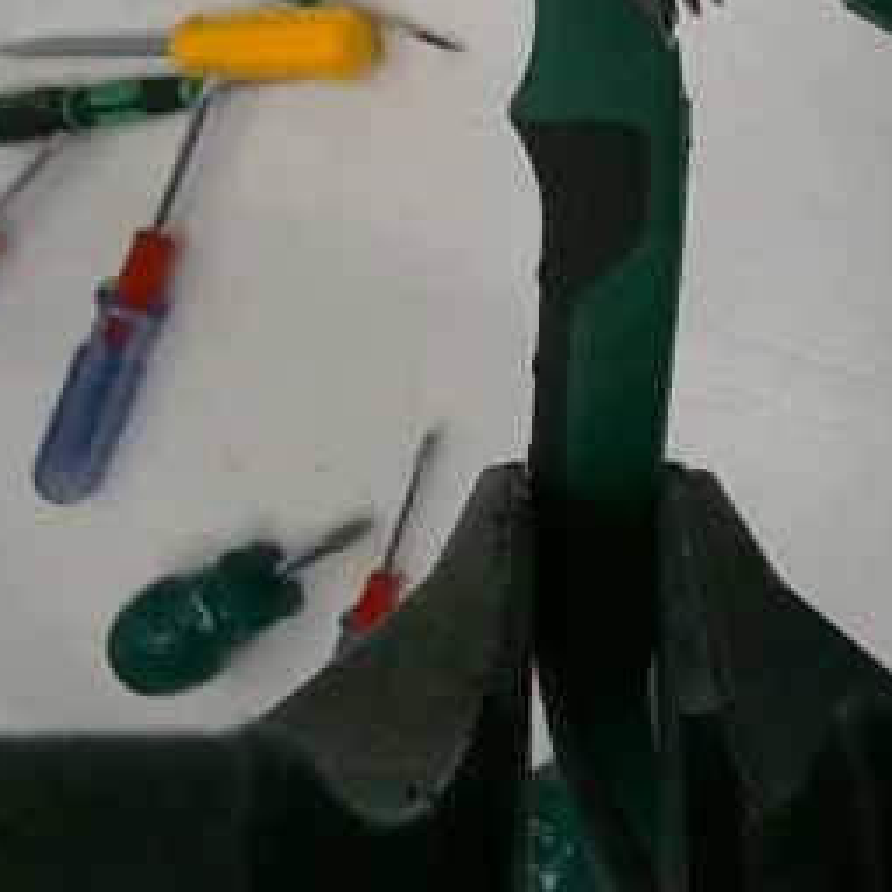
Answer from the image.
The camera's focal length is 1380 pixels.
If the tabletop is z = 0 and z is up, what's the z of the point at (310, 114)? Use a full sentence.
The point at (310, 114) is 0.0 centimetres above the tabletop.
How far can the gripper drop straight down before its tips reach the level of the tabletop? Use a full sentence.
The fingertips are 15.9 centimetres off the tabletop.
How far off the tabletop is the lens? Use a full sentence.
The camera is 28.1 centimetres above the tabletop.
